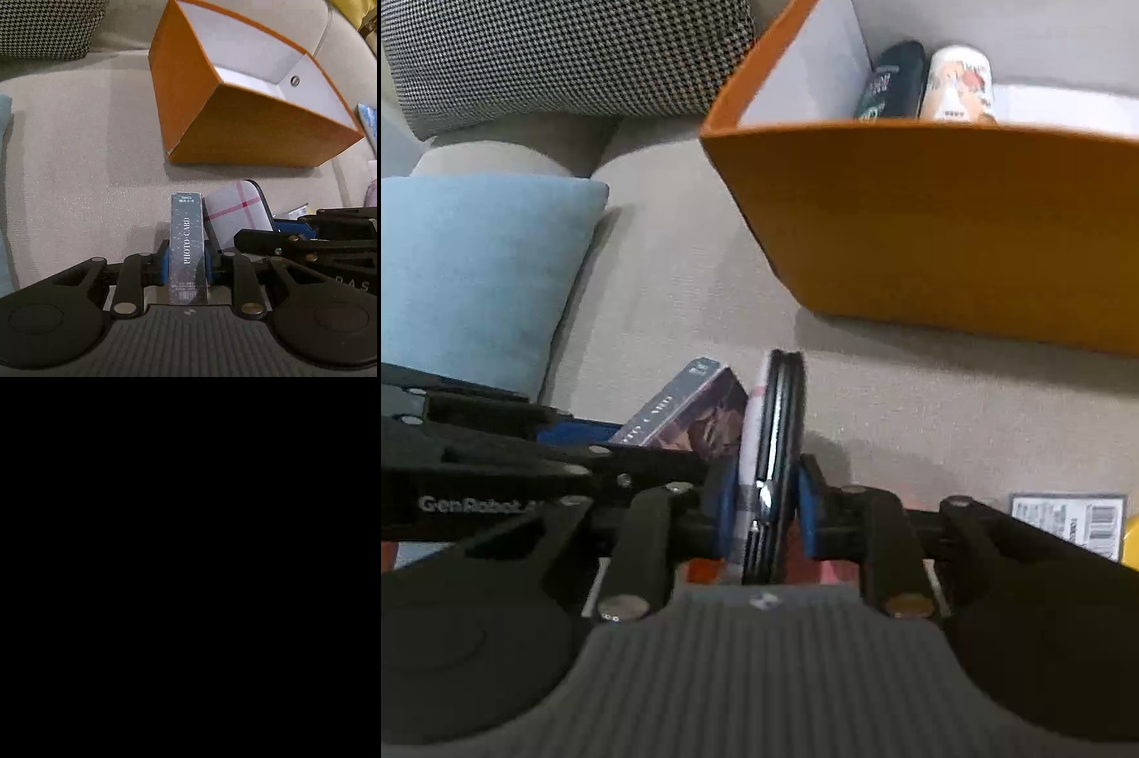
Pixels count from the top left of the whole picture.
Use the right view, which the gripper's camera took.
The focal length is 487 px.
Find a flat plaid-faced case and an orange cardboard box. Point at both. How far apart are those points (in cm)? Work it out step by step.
Flat plaid-faced case: at (771, 433), depth ≈ 12.7 cm
Orange cardboard box: at (1002, 225), depth ≈ 15.8 cm
Difference across the image ≈ 10.7 cm
Depth difference = 15.8 - 12.7 = 3.1 cm
Total distance = √(difference across the image² + depth difference²) = √(10.7² + 3.1²) = 11.1 cm
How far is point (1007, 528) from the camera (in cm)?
7.8
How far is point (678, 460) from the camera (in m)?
0.159
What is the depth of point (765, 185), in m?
0.183
